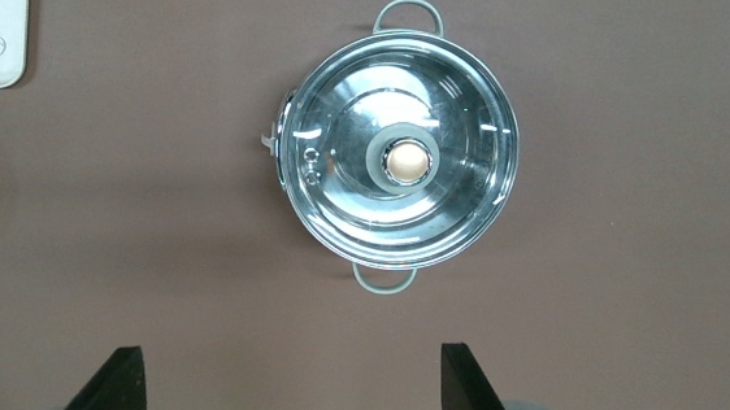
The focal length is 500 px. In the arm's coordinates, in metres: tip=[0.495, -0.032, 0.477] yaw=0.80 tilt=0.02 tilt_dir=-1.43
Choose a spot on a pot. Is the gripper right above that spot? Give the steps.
Pot: at (400, 162)
Spot straight below the gripper: (317, 181)
Gap right in the image ≈ 0.077 m
Gap up in the image ≈ 0.028 m
Image right, in the arm's axes = (cos(yaw), sin(yaw)) = (cos(0.80), sin(0.80)) = (0.697, 0.717)
Image up, in the arm's axes = (-sin(yaw), cos(yaw)) = (-0.717, 0.697)
Move = gap right * image right + gap up * image up = 0.077 * (0.697, 0.717) + 0.028 * (-0.717, 0.697) = (0.034, 0.075) m
New position = tip + move = (0.495, -0.032) + (0.034, 0.075) = (0.529, 0.043) m
Distance to move = sqrt(0.034^2 + 0.075^2) = 0.082 m
Lined up (within 0.02 m)? 0.082 >= 0.02, so no
